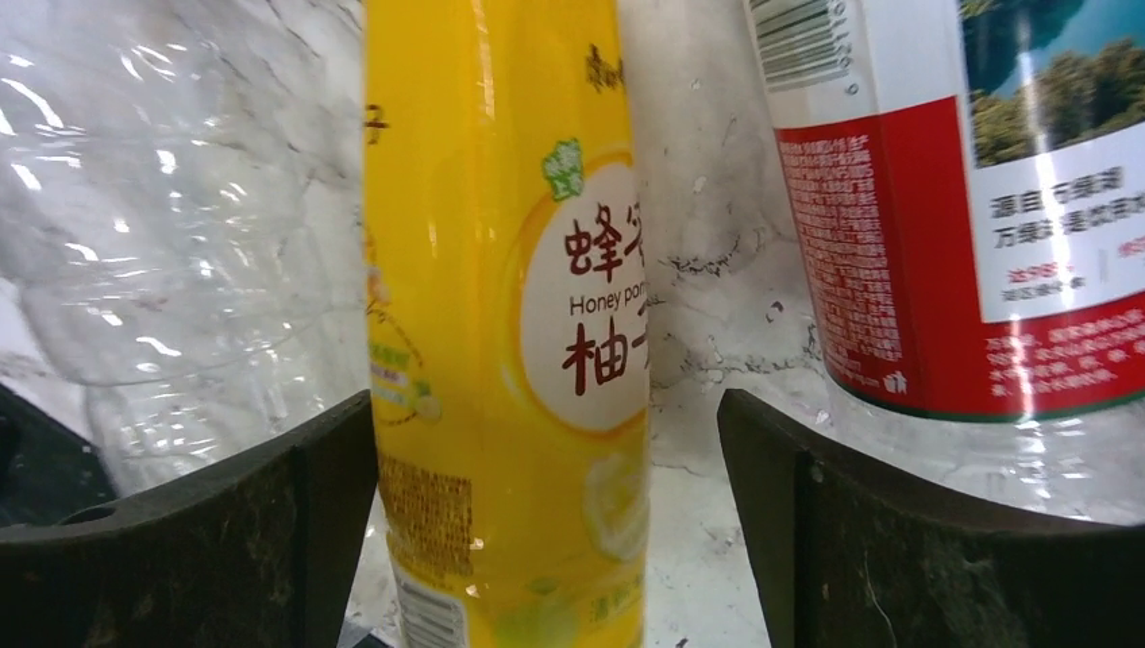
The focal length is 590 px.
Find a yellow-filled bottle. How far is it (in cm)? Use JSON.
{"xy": [507, 289], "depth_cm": 10.1}
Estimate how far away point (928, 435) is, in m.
0.107
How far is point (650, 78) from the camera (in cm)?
14.1
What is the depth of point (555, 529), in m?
0.117
